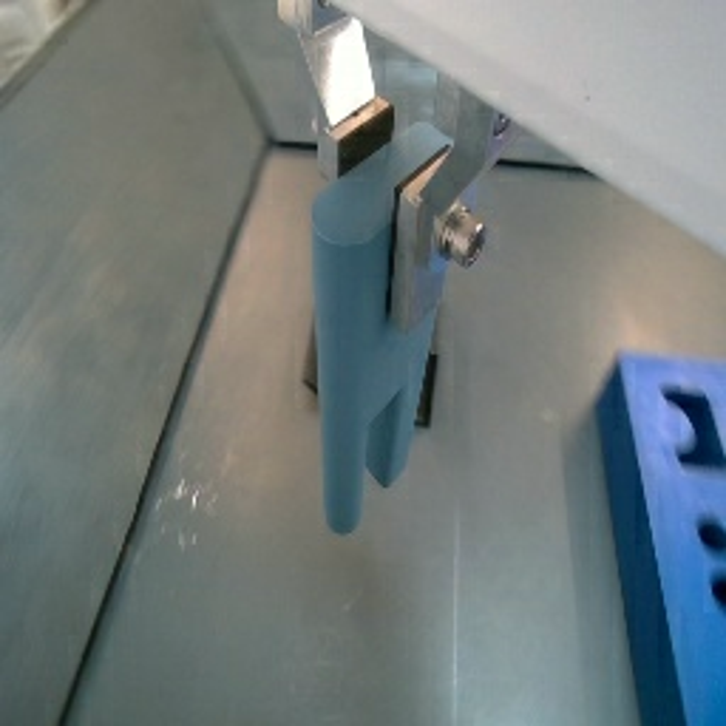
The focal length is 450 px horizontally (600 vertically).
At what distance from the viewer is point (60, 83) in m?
0.402

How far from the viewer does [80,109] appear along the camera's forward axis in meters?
0.408

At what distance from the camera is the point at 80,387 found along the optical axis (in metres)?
0.342

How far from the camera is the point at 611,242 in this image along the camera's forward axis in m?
0.465

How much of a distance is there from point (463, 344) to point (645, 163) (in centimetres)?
35.9

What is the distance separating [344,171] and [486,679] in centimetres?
26.7

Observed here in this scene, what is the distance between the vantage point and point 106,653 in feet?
1.004

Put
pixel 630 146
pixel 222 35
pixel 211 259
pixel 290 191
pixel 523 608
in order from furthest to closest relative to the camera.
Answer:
pixel 222 35 → pixel 290 191 → pixel 211 259 → pixel 523 608 → pixel 630 146

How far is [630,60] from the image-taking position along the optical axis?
0.057m

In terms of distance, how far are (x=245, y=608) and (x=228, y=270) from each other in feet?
0.871

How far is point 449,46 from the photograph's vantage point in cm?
7.6

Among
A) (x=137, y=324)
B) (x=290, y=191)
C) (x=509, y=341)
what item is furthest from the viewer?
(x=290, y=191)

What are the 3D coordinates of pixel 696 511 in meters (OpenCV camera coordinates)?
(0.218, 0.070, 0.280)

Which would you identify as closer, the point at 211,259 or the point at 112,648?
the point at 112,648

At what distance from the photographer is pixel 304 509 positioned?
1.141ft

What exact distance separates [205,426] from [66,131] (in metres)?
0.235

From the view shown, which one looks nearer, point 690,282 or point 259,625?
point 259,625

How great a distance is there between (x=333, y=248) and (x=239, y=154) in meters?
0.469

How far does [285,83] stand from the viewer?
1.835ft

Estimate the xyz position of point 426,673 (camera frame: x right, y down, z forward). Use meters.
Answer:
(0.048, 0.152, 0.291)

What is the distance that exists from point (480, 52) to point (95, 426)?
356 millimetres

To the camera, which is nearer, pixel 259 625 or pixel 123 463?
pixel 259 625

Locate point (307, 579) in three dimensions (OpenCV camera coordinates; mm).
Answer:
(-34, 117, 323)
